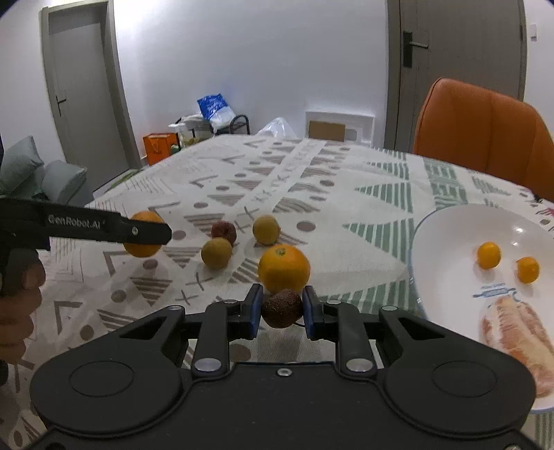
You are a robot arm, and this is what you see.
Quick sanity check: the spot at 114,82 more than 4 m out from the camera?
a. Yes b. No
b
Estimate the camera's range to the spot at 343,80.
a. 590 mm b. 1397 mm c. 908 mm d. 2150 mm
b
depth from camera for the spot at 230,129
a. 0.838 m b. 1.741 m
b
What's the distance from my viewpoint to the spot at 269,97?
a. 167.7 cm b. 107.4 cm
a
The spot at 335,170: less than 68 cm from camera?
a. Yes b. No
a
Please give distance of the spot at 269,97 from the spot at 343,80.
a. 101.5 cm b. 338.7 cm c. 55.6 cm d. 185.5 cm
c
